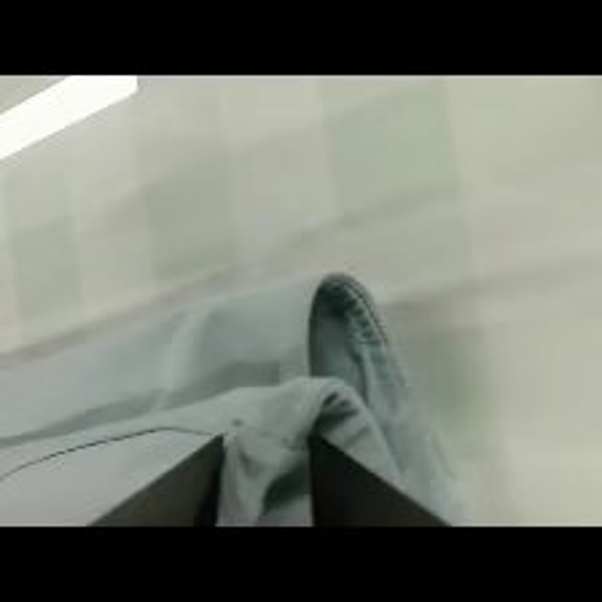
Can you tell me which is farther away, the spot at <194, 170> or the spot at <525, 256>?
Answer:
spot at <194, 170>
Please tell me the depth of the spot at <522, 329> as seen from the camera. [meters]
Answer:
0.179
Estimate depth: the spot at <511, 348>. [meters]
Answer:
0.180
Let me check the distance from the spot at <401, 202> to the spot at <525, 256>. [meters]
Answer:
0.041
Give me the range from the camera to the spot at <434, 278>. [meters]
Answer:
0.191
